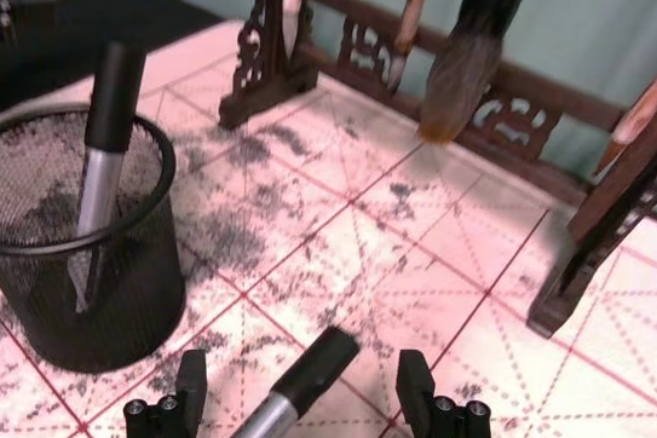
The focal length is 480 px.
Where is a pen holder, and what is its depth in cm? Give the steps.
Position in the image: (10, 186)
Edge pixels: (12, 120), (167, 336)
Size in pixels = √((167 - 12)² + (336 - 120)²) = 266 px
Actual size ≈ 12.7 cm
Distance from the camera = focal length × actual size / size in pixels = 480 × 12.7 / 266 = 22.9 cm
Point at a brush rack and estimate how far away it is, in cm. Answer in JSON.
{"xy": [507, 138], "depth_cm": 27.0}
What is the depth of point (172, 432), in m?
0.129
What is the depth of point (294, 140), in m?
0.365
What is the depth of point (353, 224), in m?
0.307
